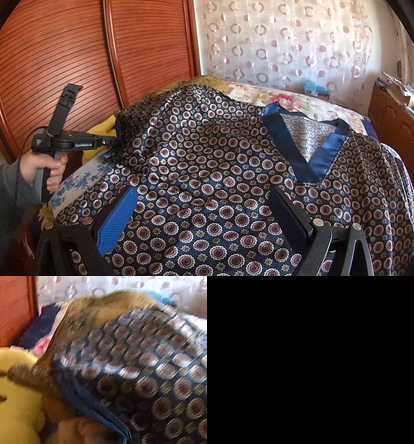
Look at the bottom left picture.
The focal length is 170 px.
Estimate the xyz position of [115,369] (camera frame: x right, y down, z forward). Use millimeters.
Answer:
(9, 7, 127)

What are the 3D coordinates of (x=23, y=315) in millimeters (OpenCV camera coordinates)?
(-481, -287, 921)

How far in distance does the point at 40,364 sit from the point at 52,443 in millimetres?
227

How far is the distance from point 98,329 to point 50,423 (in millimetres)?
277

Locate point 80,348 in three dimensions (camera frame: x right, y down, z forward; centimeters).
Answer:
(-2.2, -1.1, 16.3)

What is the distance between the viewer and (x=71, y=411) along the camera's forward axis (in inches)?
5.72

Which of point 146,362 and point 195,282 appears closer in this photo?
point 146,362

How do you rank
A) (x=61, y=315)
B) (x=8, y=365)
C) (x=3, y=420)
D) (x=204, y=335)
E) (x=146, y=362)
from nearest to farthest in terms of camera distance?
1. (x=146, y=362)
2. (x=3, y=420)
3. (x=204, y=335)
4. (x=8, y=365)
5. (x=61, y=315)

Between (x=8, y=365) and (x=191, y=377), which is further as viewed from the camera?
(x=8, y=365)

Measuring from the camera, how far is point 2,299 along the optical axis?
0.662 m

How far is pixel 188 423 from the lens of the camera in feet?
0.343

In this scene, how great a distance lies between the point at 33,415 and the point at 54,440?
0.235ft

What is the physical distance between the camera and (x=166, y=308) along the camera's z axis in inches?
8.20

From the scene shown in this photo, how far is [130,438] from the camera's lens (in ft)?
0.342

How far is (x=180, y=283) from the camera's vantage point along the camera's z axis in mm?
1746

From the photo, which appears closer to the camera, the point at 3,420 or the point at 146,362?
the point at 146,362

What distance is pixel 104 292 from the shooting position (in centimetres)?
188.2

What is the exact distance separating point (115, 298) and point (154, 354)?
213 millimetres

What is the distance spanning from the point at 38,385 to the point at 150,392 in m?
0.097

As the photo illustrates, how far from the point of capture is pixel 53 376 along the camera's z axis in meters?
0.136

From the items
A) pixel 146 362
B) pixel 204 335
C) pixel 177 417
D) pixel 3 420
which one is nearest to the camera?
pixel 177 417

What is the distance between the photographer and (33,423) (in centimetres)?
31.6

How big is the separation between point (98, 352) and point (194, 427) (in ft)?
0.333
